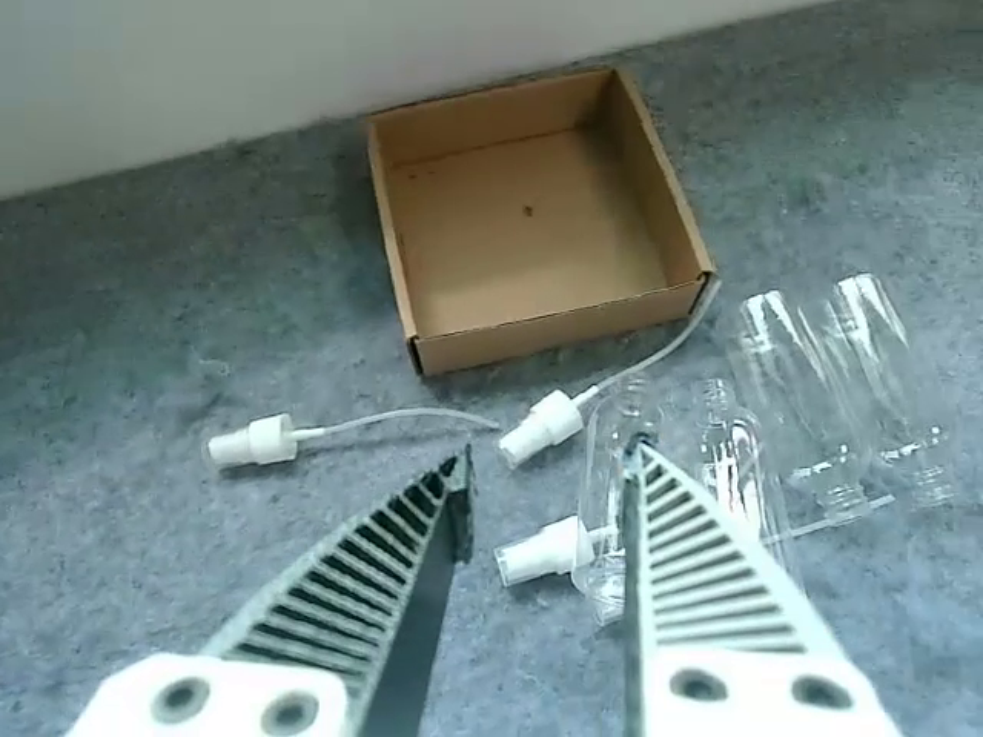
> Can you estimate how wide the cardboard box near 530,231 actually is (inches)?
For the cardboard box near 530,231, the width is 6.1 in.
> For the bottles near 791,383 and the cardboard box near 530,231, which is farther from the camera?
For the bottles near 791,383 versus the cardboard box near 530,231, the deeper object is the cardboard box.
